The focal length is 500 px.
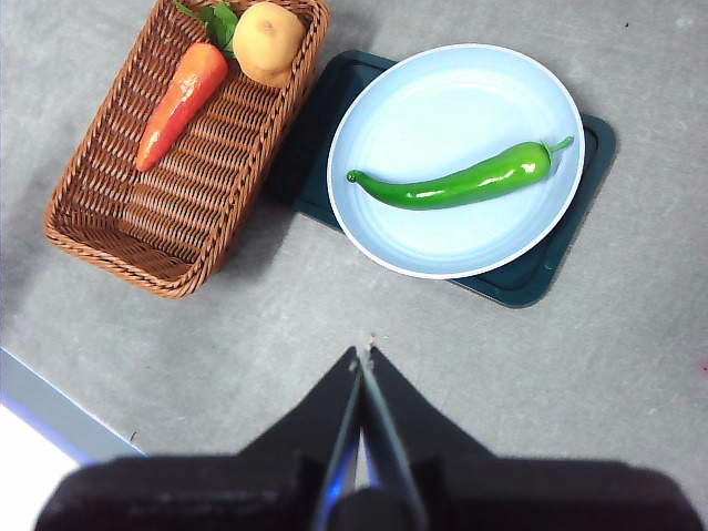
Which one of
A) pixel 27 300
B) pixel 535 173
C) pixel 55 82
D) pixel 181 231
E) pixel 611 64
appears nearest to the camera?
pixel 535 173

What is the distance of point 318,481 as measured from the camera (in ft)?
0.231

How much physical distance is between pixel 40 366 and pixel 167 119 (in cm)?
27.4

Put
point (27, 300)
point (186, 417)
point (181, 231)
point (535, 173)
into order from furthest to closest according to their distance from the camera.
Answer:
1. point (27, 300)
2. point (181, 231)
3. point (186, 417)
4. point (535, 173)

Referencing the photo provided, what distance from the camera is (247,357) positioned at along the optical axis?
431 millimetres

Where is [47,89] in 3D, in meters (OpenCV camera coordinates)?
(-0.372, -0.214, 0.612)

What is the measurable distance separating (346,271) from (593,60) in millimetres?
264

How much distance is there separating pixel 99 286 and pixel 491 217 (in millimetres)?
384

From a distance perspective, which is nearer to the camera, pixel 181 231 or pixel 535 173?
pixel 535 173

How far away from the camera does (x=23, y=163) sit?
23.21 inches

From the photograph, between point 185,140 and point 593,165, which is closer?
point 593,165

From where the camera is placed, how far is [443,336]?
382 millimetres

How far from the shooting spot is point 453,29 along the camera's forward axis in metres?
0.452

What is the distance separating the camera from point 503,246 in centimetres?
36.8

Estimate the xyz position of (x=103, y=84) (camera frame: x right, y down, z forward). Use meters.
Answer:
(-0.287, -0.208, 0.581)

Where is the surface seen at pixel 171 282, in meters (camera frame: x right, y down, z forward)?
(-0.144, 0.013, 0.396)

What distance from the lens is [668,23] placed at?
1.277 feet

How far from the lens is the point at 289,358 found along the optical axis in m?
0.419

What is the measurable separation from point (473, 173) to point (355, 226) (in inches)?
4.01

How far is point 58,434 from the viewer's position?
0.474m

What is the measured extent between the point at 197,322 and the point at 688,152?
0.419 meters

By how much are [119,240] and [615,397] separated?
0.438m
